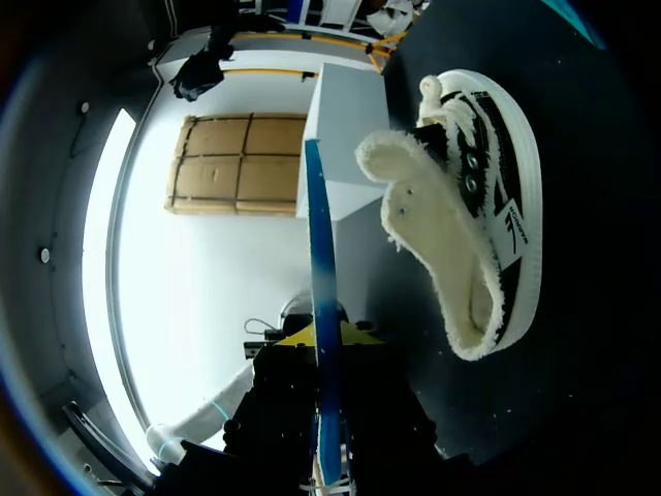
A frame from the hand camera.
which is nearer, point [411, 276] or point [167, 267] point [411, 276]
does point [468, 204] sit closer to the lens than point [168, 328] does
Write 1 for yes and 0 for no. 1
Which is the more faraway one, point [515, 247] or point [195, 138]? point [195, 138]
